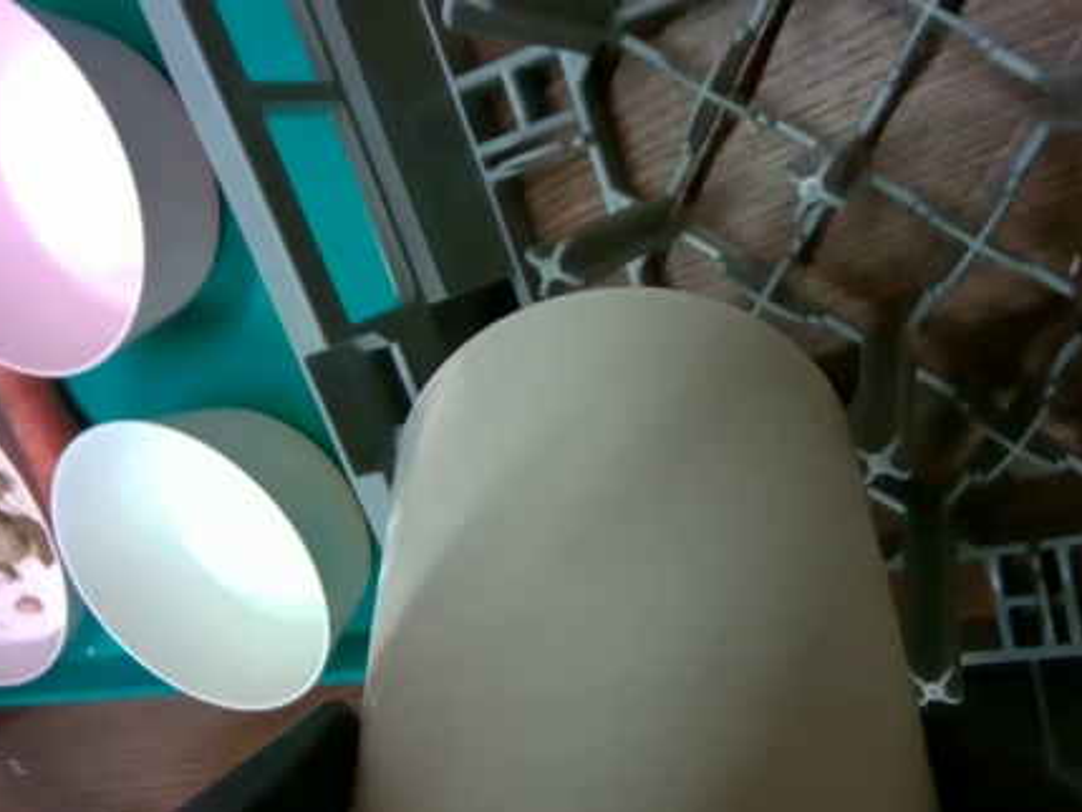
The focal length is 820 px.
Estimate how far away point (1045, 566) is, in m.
0.23
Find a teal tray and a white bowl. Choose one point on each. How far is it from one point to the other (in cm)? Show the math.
Teal tray: at (210, 361), depth: about 31.0 cm
White bowl: at (205, 508), depth: about 32.9 cm
Difference across the image: about 5.8 cm
Depth difference = 32.9 - 31.0 = 1.9 cm
Straight-line distance = sqrt(difference across the image^2 + depth difference^2) = sqrt(5.8^2 + 1.9^2) = 6.1 cm
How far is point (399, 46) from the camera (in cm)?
21.3
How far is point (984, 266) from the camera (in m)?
0.21
